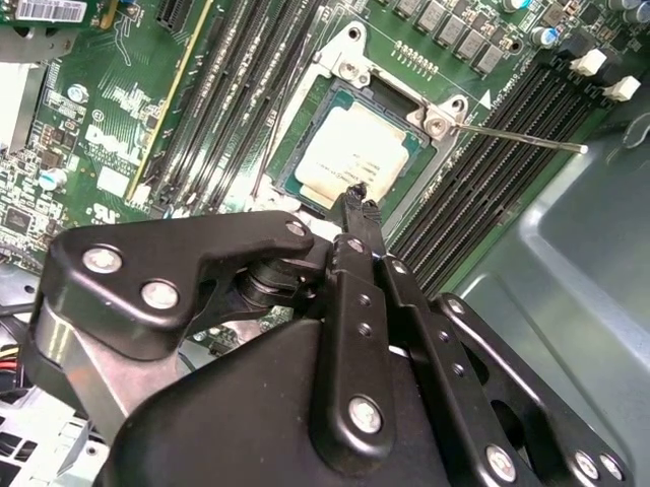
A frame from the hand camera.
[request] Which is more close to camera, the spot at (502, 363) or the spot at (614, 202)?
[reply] spot at (502, 363)
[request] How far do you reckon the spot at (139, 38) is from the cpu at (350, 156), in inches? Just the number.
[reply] 4.0
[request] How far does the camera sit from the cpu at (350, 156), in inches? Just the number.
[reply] 7.2
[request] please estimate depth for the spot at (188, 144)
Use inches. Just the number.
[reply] 7.2
